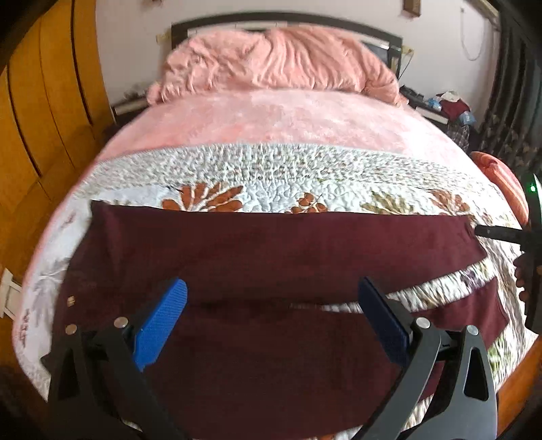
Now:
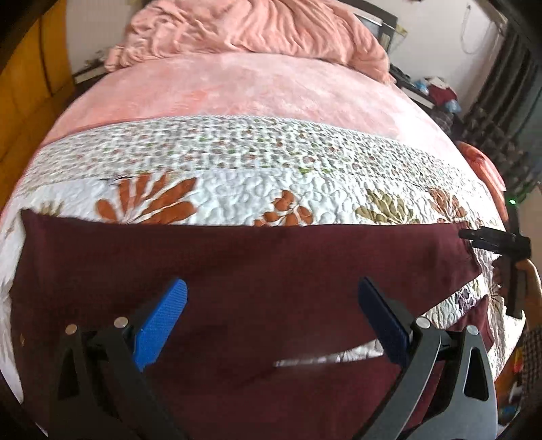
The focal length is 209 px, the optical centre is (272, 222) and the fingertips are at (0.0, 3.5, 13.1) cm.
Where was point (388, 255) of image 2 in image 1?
[389, 236]
